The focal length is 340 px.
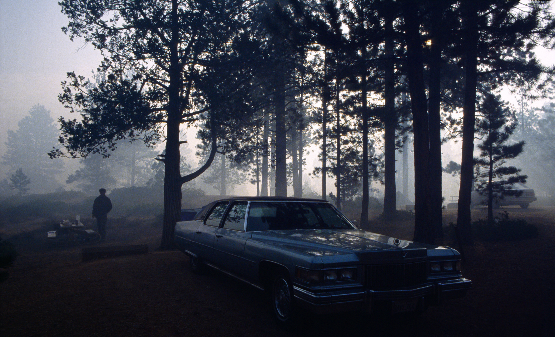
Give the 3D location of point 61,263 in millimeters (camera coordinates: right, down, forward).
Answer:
(-5944, 2623, 9461)

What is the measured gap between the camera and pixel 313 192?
4350 cm

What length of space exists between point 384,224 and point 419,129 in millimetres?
8566

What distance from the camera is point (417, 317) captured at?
4.62 m

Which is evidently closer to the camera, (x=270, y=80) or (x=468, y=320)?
(x=468, y=320)

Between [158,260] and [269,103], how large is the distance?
13705mm

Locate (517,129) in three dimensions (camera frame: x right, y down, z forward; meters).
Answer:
(42.18, -6.76, 60.16)

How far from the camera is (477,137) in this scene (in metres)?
12.8

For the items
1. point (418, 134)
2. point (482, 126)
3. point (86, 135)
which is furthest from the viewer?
point (482, 126)

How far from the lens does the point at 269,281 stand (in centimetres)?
453

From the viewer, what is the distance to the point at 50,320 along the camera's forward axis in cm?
445

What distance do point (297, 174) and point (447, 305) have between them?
3158 cm

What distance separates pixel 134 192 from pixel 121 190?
8.17 ft

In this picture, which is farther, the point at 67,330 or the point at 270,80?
the point at 270,80

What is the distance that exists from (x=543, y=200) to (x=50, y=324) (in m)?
49.4

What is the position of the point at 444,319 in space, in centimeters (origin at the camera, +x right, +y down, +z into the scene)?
(229, 206, 468)

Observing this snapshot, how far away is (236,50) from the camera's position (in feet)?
40.1

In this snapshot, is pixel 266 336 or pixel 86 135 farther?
pixel 86 135

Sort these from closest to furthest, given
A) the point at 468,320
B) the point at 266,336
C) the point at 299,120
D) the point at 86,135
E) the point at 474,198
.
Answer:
the point at 266,336
the point at 468,320
the point at 86,135
the point at 299,120
the point at 474,198

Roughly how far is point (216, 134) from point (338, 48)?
241 inches

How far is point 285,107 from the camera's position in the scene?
31.1 m

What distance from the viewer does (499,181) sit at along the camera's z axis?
1372 cm

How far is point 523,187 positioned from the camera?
23094 millimetres
